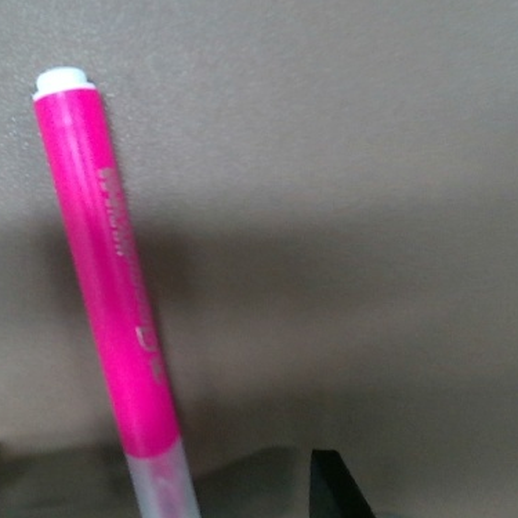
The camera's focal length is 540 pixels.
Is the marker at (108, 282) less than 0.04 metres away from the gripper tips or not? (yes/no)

No

